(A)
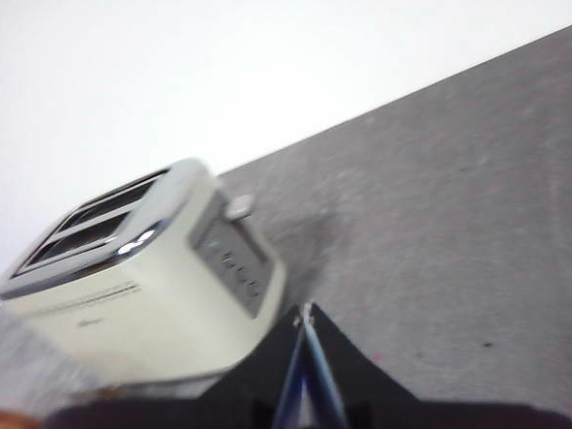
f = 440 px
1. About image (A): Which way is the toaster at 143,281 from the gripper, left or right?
Left.
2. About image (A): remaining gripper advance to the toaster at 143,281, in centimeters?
21.4 centimetres.
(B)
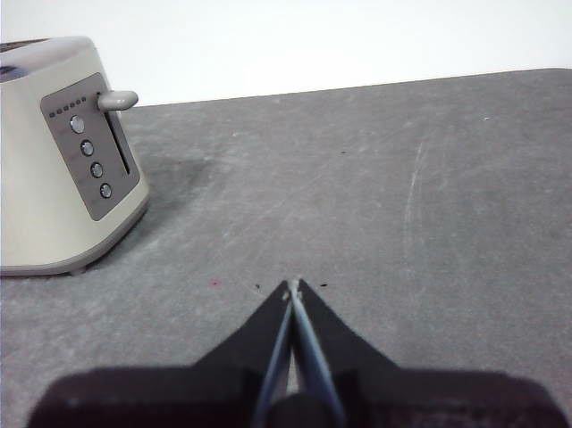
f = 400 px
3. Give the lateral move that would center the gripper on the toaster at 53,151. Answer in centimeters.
Left by 18.5 centimetres.
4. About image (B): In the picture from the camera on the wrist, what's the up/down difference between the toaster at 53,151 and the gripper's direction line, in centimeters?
Up by 0.3 centimetres.
